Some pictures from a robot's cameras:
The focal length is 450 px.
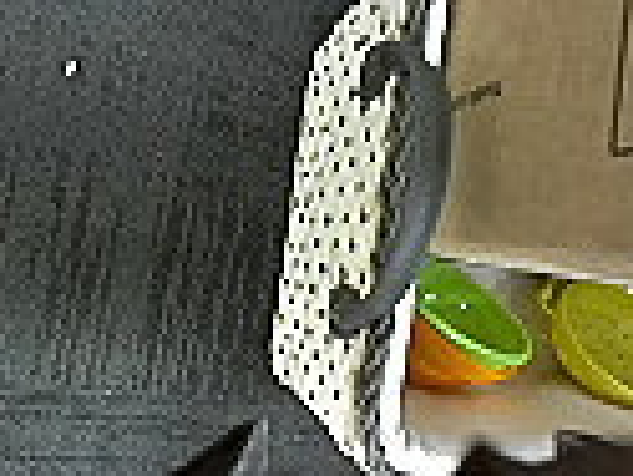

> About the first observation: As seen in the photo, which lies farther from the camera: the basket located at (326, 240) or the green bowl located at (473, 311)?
green bowl
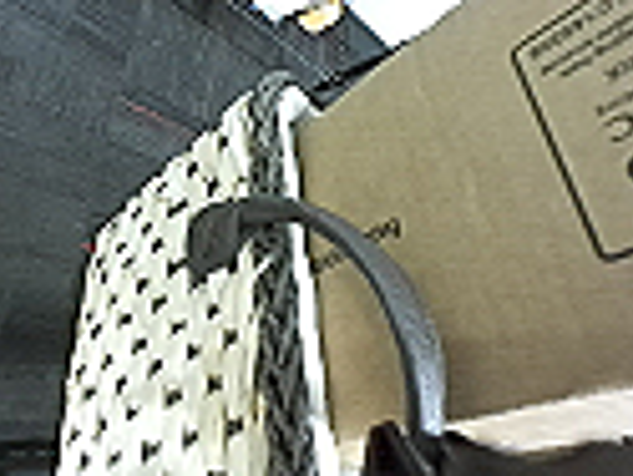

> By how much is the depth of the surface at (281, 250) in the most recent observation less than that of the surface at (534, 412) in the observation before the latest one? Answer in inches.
4.6
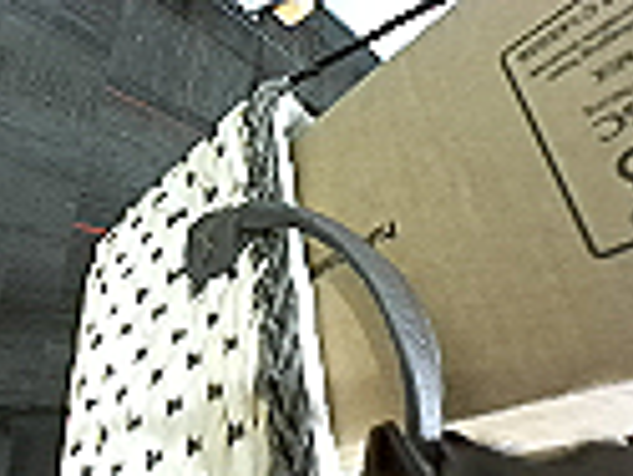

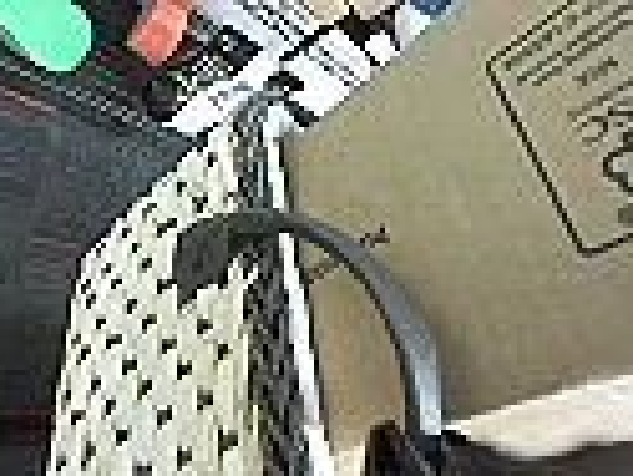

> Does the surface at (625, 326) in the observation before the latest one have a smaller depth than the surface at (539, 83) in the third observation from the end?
Yes.
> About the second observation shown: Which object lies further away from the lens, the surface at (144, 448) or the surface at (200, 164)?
surface at (200, 164)
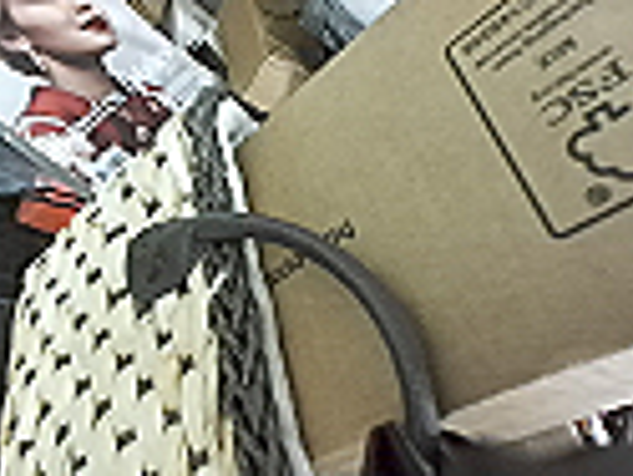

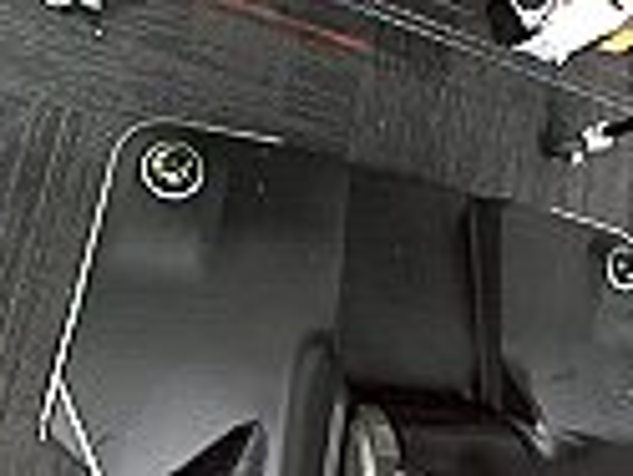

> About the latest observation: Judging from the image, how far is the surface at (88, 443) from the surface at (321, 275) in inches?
9.4
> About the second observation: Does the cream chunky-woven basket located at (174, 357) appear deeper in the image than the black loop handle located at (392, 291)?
Yes.
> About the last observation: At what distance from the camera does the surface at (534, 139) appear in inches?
35.4
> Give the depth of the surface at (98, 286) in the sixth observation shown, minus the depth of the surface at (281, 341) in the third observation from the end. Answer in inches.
8.3
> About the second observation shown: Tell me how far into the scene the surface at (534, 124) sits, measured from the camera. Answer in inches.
5.8
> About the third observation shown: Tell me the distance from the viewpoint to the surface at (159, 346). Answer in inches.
8.7
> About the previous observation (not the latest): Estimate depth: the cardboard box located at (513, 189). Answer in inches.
5.4
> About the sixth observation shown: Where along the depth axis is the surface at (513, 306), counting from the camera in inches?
19.8
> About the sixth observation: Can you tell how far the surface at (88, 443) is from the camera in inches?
13.8
